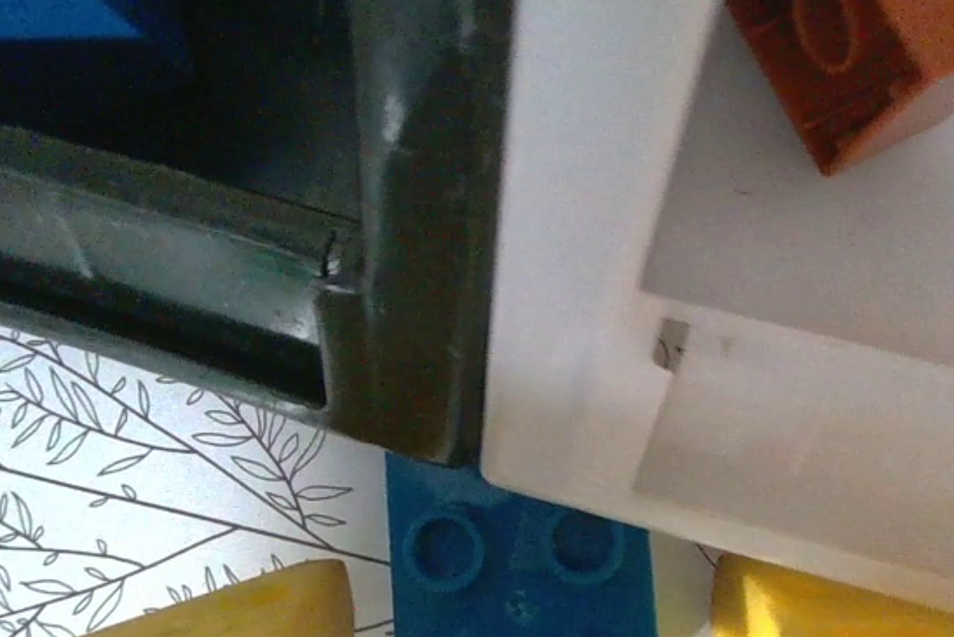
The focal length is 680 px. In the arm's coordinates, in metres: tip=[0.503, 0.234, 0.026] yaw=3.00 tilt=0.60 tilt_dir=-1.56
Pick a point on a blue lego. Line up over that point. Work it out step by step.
Blue lego: pixel (525, 601)
Spot straight below the gripper: (533, 590)
Error right in the picture: about 0.001 m
Error up in the picture: about 0.002 m
Picture right, in the arm's axes = (cos(yaw), sin(yaw)) = (cos(3.00), sin(3.00)) = (-0.990, 0.141)
Picture up, in the arm's axes = (-sin(yaw), cos(yaw)) = (-0.141, -0.990)
Move = error right * picture right + error up * picture up = 0.001 * (-0.990, 0.141) + 0.002 * (-0.141, -0.990) = (-0.001, -0.002) m
Goal = tip + move = (0.503, 0.234) + (-0.001, -0.002) = (0.502, 0.232) m
Distance to move = sqrt((-0.001)^2 + (-0.002)^2) = 0.002 m
Lined up to begin with (within 0.02 m)? 0.002 < 0.02, so yes
